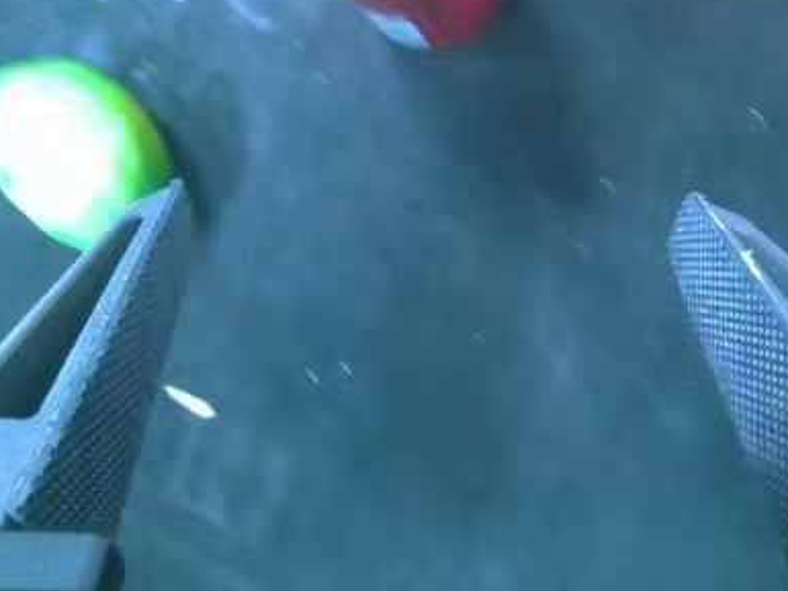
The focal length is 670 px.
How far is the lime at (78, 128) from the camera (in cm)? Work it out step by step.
Real size ≈ 6.0 cm
Opposite edges: (3, 191), (126, 89)
Size in the image = √((126 - 3)² + (191 - 89)²) = 160 px
Depth = focal length × real size / size in the image = 670 × 6.0 / 160 = 25.1 cm
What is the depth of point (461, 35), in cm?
25.4
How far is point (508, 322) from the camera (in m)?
0.259
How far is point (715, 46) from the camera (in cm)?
23.6
